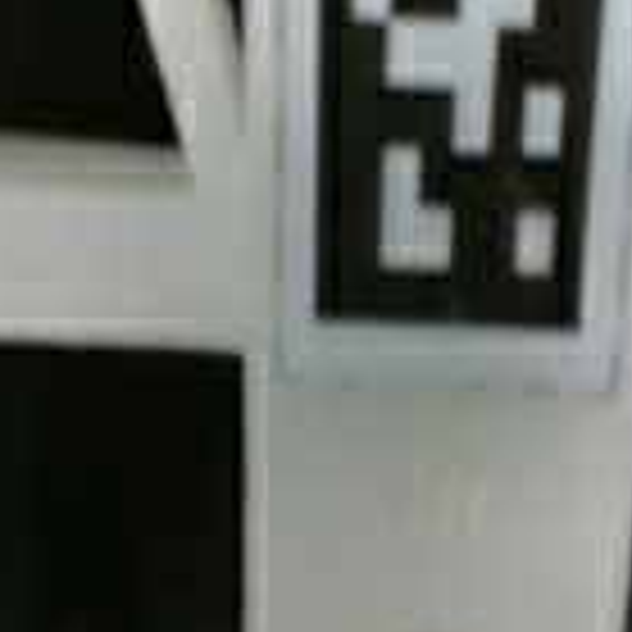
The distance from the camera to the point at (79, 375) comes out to 85 mm.
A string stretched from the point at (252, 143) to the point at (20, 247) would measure 22 mm.
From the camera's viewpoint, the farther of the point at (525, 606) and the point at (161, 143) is the point at (161, 143).
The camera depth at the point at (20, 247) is 62 mm.
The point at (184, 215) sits 61 mm from the camera.
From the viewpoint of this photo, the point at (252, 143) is 52 mm away.
